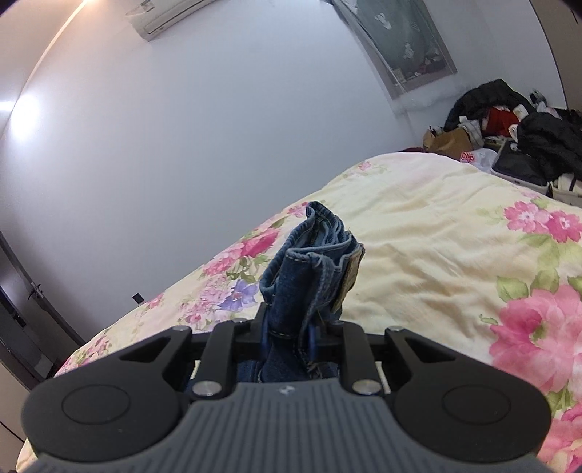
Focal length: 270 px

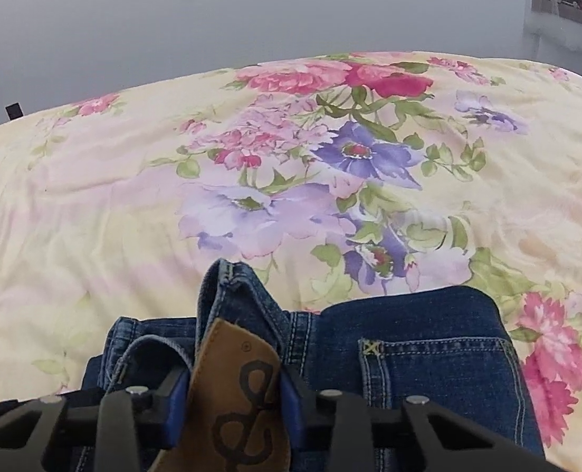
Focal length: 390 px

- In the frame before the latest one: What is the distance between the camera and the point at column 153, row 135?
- around 1.60 metres
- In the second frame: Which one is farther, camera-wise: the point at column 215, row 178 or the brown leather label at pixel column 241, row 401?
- the point at column 215, row 178
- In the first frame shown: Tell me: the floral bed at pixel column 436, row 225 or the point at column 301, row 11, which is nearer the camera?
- the floral bed at pixel column 436, row 225
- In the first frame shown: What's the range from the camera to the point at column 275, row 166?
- around 1.78 metres
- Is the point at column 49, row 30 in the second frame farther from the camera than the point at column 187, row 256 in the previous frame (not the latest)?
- no
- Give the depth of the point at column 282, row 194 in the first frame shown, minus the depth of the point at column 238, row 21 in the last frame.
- 0.44 metres
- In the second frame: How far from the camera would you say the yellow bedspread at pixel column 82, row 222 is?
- around 0.35 metres
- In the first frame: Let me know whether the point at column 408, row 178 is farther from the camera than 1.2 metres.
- no
